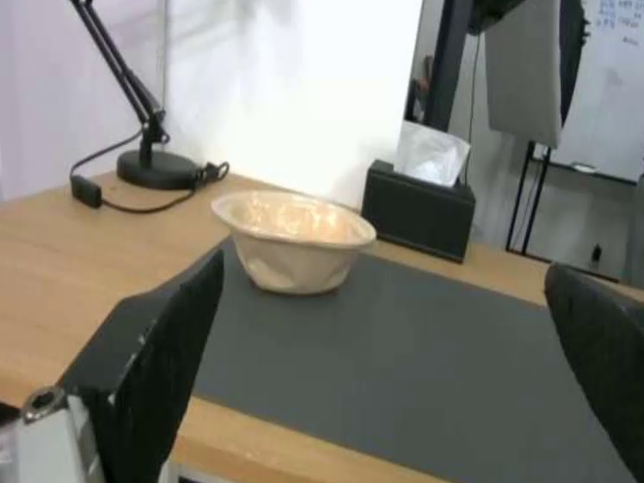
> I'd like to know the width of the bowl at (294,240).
16.2cm
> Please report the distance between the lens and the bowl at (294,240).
47.3cm
